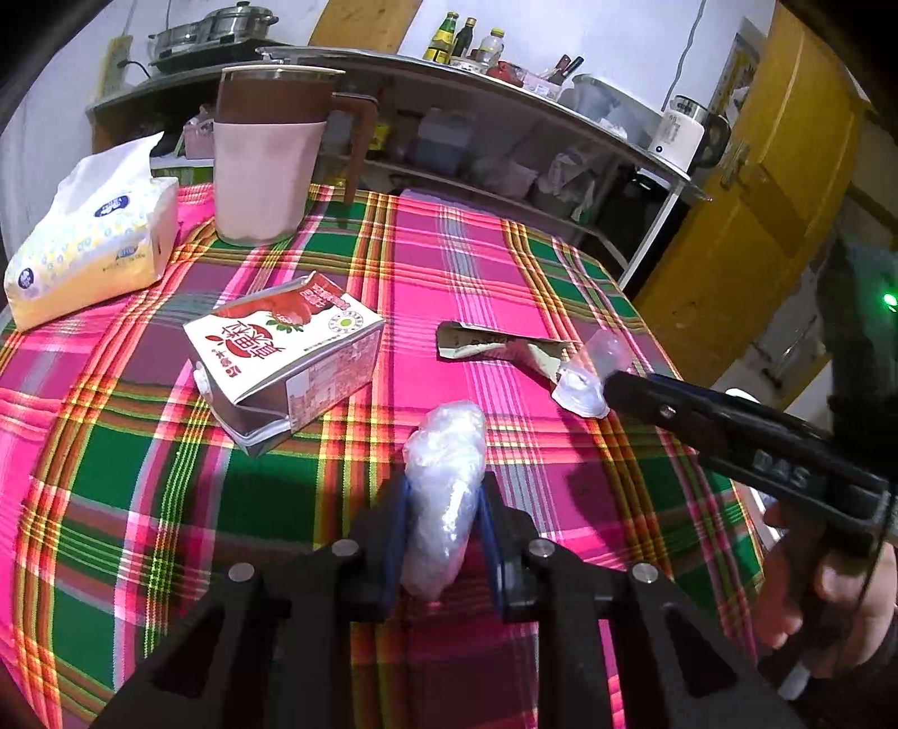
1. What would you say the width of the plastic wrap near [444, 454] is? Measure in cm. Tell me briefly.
Maybe 2.1 cm.
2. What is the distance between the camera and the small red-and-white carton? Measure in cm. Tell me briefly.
Somewhere near 11.4 cm.
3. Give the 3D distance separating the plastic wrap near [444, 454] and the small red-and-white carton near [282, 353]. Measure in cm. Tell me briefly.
Estimated: 6.8 cm.
